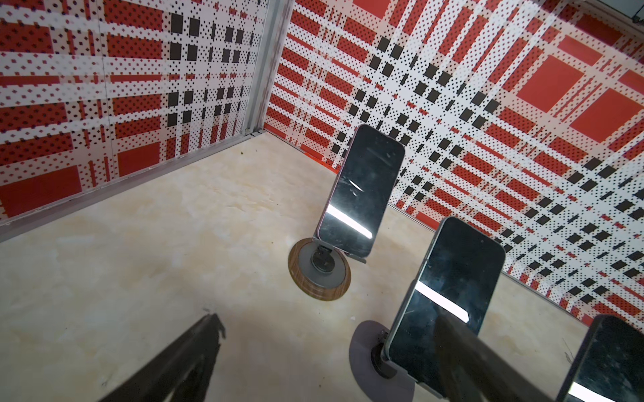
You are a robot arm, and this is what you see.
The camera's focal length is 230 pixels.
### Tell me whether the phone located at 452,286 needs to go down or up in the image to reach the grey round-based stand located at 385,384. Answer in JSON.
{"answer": "down"}

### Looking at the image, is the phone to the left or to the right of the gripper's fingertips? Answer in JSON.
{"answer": "right"}

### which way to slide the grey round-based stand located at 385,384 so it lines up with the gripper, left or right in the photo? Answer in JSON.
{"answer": "left"}

